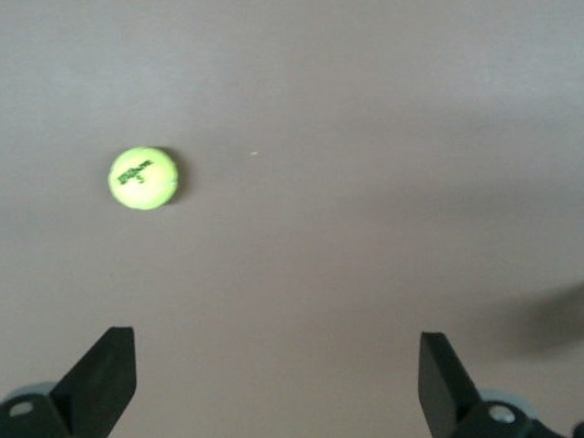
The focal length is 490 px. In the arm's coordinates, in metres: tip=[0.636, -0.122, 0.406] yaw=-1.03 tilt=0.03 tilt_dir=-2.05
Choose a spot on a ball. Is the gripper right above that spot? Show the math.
Ball: pixel (142, 177)
Going straight down, the gripper lands at: (293, 189)
Gap right in the image ~ -0.156 m
Gap up in the image ~ 0.024 m
Image right, in the arm's axes = (cos(yaw), sin(yaw)) = (cos(-1.03), sin(-1.03)) = (0.515, -0.857)
Image up, in the arm's axes = (-sin(yaw), cos(yaw)) = (0.857, 0.515)
Move = gap right * image right + gap up * image up = -0.156 * (0.515, -0.857) + 0.024 * (0.857, 0.515) = (-0.060, 0.146) m
Goal = tip + move = (0.636, -0.122) + (-0.060, 0.146) = (0.576, 0.024) m
Distance to move = sqrt((-0.060)**2 + 0.146**2) = 0.158 m
Lined up (within 0.02 m)? 0.158 >= 0.02, so no
